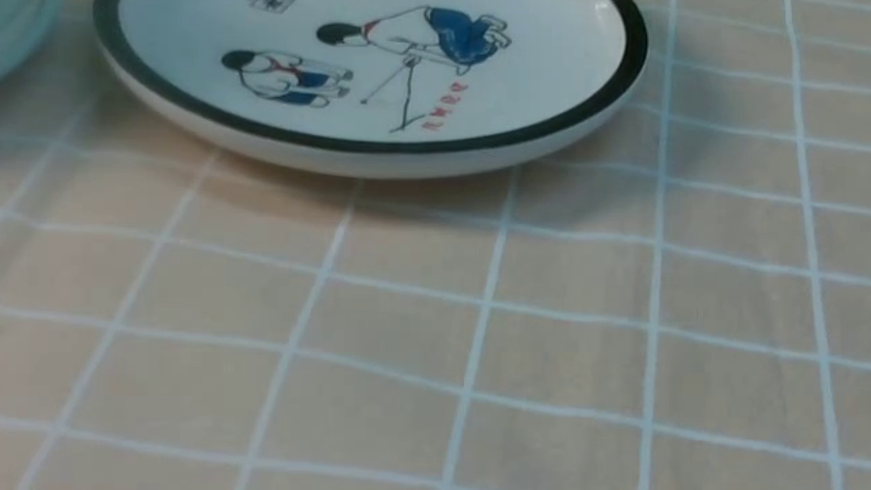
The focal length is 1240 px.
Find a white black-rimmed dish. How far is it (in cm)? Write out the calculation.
Position in the image: (366, 38)
Opposite edges: (100, 38), (647, 38)
Size in pixels = 647 - 100 = 547 px
Actual size: about 18.9 cm
Depth = focal length * actual size / size in pixels = 1240 * 18.9 / 547 = 42.8 cm
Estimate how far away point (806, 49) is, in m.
0.496
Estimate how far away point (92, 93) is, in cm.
42.3
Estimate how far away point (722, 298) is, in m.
0.373
